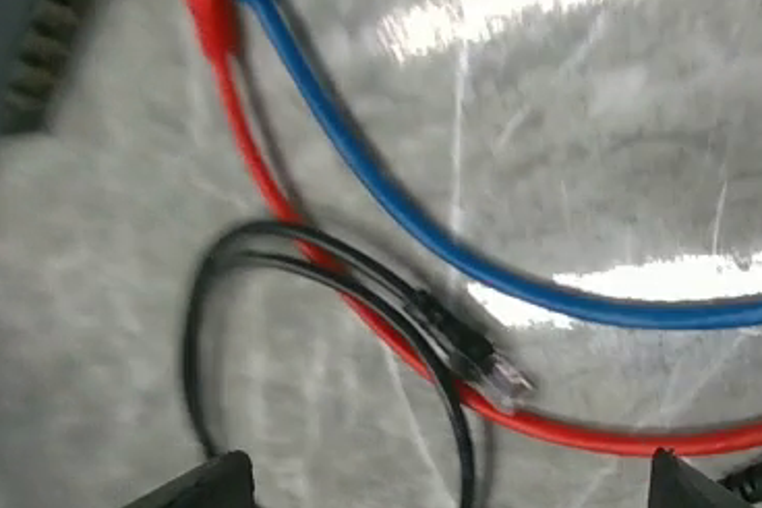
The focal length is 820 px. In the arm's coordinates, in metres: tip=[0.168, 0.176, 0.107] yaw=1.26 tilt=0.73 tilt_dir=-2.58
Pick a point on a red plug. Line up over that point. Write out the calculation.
Red plug: at (208, 1)
Spot straight below the gripper: (647, 328)
Offset right in the image ~ -0.141 m
Offset up in the image ~ 0.080 m
Image right, in the arm's axes = (cos(yaw), sin(yaw)) = (cos(1.26), sin(1.26)) = (0.306, 0.952)
Image up, in the arm's axes = (-sin(yaw), cos(yaw)) = (-0.952, 0.306)
Move = offset right * image right + offset up * image up = -0.141 * (0.306, 0.952) + 0.080 * (-0.952, 0.306) = (-0.119, -0.110) m
Target = tip + move = (0.168, 0.176) + (-0.119, -0.110) = (0.049, 0.066) m
Length of the move = sqrt((-0.119)**2 + (-0.110)**2) = 0.162 m
Lined up before moving (within 0.02 m)? 0.162 >= 0.02, so no
